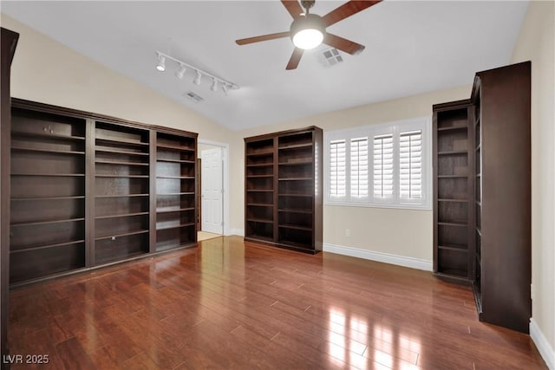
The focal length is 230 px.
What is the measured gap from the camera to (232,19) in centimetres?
259

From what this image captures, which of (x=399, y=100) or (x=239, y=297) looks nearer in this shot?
(x=239, y=297)

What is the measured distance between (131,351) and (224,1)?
10.7ft

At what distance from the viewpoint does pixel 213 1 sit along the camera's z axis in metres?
2.41

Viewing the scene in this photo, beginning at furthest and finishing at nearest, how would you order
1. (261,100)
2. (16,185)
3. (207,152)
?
(207,152) → (261,100) → (16,185)

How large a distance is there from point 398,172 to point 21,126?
5.19 m

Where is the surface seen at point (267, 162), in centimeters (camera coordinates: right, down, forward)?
(-23, -51, 525)

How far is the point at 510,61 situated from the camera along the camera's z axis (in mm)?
2576

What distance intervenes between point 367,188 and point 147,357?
3.47 meters

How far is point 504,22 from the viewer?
2.16 m

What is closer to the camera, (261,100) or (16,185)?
(16,185)

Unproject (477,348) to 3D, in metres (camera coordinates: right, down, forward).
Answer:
(1.51, 1.24, 1.75)

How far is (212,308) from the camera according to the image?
231 cm

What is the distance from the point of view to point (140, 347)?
5.76 feet

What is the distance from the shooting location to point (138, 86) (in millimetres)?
4168

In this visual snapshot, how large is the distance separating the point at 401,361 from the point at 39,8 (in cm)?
515

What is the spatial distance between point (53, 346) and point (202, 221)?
445 cm

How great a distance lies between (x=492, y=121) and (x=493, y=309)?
166cm

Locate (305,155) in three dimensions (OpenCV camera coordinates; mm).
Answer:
(559, -585, 4602)

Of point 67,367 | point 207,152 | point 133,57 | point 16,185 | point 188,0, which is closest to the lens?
point 67,367

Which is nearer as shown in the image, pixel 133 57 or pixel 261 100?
pixel 133 57

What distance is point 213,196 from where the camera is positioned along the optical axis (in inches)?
234

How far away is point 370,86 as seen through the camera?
132 inches
